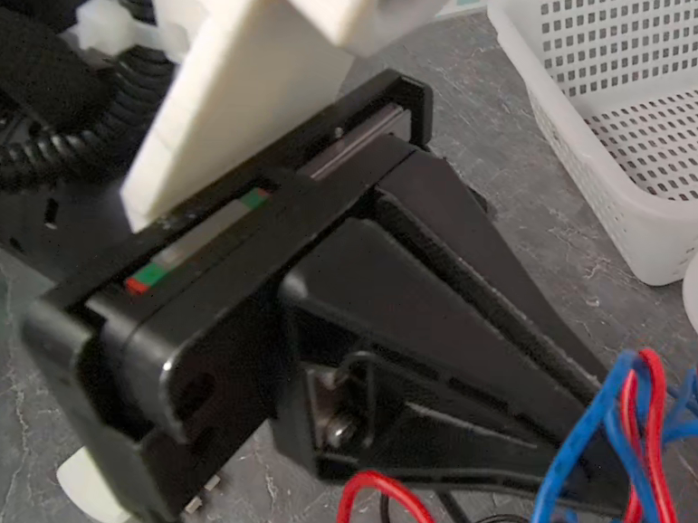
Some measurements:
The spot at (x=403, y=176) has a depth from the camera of 0.135 metres.
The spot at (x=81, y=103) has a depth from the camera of 0.150 metres.
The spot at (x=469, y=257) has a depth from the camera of 0.127 metres.
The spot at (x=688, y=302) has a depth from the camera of 0.241 metres.
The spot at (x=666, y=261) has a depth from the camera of 0.333 metres.
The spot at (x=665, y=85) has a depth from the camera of 0.486 metres.
